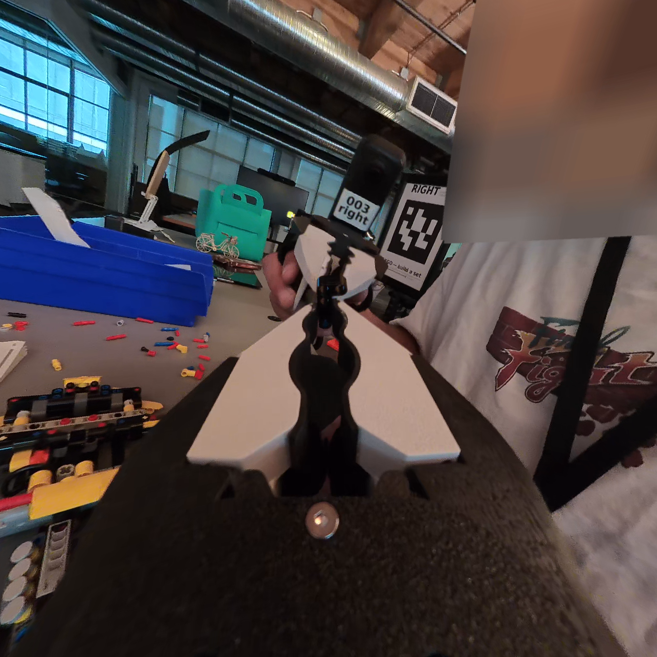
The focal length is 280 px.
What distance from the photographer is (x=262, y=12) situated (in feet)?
8.559

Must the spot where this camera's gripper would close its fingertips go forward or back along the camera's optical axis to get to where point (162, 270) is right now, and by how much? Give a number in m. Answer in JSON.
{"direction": "forward", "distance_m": 0.276}

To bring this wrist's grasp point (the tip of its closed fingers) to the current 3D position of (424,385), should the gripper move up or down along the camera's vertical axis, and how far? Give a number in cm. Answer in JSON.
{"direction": "down", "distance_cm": 3.2}

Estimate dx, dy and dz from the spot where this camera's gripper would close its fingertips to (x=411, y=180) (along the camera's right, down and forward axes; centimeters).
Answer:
(23.6, -40.5, 62.8)

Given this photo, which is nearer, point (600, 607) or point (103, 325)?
point (600, 607)

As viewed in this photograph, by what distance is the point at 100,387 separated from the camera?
0.261 metres

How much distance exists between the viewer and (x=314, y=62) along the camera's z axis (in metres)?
2.988

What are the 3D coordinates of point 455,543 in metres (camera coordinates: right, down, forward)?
(0.022, 0.037, 0.047)

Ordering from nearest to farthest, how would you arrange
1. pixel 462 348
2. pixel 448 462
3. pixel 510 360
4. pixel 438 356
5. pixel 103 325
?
pixel 448 462 < pixel 510 360 < pixel 462 348 < pixel 438 356 < pixel 103 325

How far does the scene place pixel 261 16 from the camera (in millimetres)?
2633

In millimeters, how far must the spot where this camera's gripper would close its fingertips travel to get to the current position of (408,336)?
310

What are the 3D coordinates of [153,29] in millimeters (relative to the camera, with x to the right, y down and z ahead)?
(-2507, -4272, 3940)

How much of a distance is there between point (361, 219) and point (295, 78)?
5.730 meters

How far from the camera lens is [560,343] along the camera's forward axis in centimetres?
24.1

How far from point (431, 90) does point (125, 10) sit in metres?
4.350

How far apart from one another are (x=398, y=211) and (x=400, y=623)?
2.925 ft

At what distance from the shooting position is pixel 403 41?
343.0 cm

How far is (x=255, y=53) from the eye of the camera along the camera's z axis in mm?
4098

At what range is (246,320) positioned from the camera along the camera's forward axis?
0.598 metres

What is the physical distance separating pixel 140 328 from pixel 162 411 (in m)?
0.209

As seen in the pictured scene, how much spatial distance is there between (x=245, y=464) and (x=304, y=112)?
6.167m

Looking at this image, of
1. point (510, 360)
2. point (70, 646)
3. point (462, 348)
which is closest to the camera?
point (70, 646)

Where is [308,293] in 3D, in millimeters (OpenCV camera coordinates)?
(-15, -26, 210)

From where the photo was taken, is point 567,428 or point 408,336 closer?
point 567,428

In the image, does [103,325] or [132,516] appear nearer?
[132,516]

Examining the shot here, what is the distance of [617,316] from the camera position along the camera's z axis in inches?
8.41

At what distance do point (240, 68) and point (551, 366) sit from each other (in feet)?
20.043
